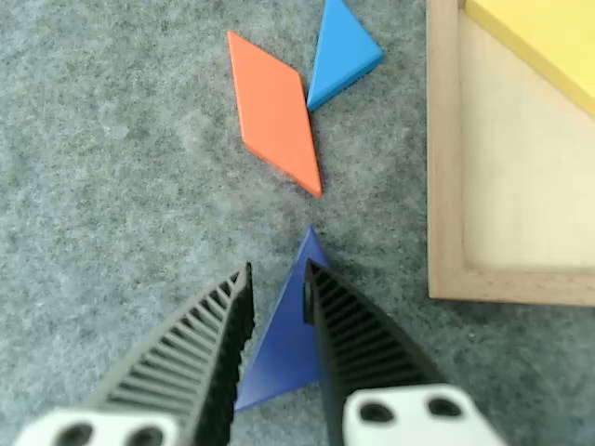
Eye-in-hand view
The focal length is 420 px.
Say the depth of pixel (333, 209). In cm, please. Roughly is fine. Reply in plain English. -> 15 cm or so.
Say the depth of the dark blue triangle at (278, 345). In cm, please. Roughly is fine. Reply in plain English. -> 14 cm or so.
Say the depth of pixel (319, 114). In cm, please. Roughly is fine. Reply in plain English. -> 16 cm or so.
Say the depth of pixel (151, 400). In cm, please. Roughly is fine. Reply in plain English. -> 8 cm or so.
